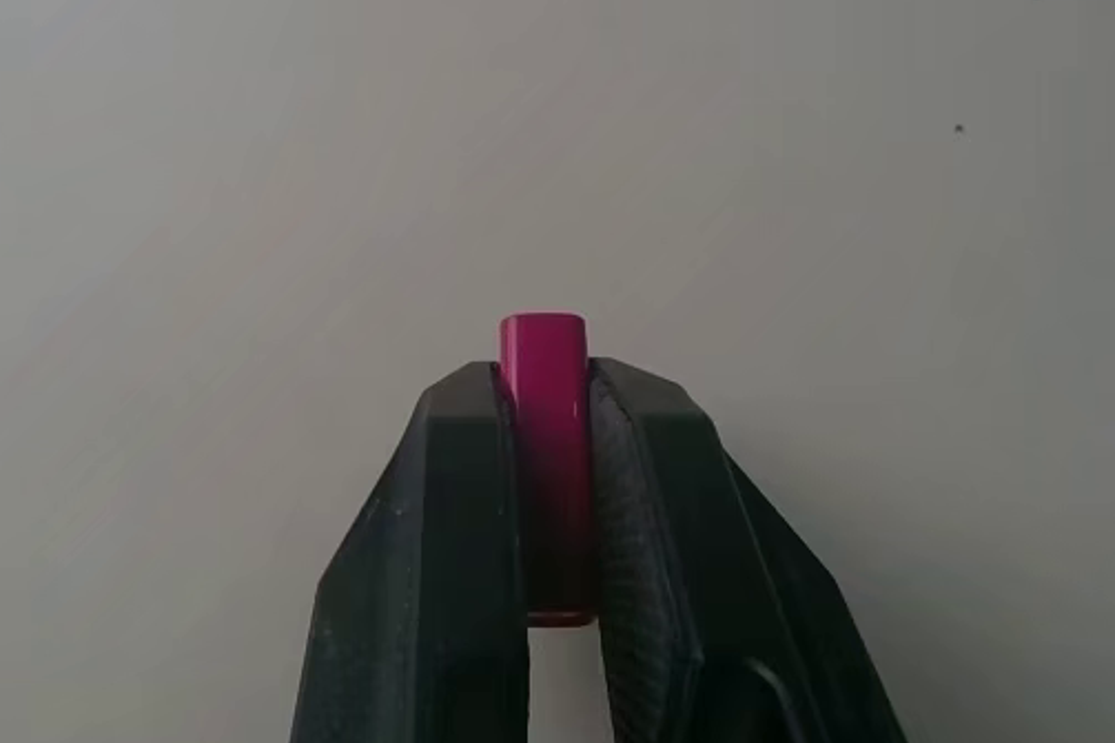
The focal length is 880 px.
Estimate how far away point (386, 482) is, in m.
0.074
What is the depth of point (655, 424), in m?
0.075
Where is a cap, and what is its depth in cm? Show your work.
Pixel: (548, 369)
Edges: (542, 313), (551, 623)
Span in pixels = sqrt((551 - 542)^2 + (623 - 313)^2) = 310 px
Actual span: about 3.2 cm
Depth = focal length * actual span / span in pixels = 880 * 3.2 / 310 = 9.1 cm
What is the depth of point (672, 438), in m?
0.074
